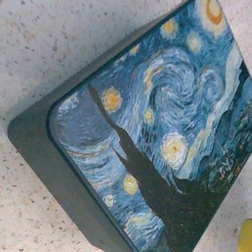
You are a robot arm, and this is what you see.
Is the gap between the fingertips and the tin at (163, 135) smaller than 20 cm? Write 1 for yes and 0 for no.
1

